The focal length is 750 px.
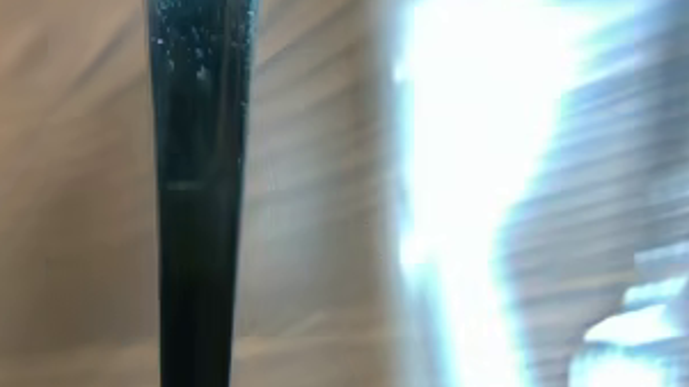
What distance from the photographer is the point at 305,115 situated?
27.5 centimetres

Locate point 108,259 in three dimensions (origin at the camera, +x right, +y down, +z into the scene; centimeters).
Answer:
(-8.7, 2.4, 26.4)

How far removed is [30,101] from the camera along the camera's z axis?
26.1 cm

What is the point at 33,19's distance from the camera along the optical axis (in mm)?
262

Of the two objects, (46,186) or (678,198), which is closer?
(46,186)

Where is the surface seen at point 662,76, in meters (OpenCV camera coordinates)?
(0.110, -0.041, 0.292)

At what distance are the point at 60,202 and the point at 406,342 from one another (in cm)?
13.7

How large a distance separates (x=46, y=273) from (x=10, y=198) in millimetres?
31

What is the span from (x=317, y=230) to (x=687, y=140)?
135 mm

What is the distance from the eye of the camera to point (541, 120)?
11.25 inches

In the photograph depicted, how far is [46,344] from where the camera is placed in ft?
0.854

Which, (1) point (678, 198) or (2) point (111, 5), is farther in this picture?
(1) point (678, 198)

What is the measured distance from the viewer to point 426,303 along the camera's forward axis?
0.917ft

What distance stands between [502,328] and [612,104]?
0.089m

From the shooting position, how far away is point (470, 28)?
28.3cm

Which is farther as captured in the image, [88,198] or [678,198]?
[678,198]

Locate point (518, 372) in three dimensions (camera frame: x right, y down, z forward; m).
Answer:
(0.062, 0.065, 0.284)

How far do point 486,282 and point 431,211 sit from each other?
3.3 centimetres

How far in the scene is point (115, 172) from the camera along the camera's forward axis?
0.869 feet

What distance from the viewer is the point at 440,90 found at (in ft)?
0.922

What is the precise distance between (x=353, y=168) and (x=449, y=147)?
35mm
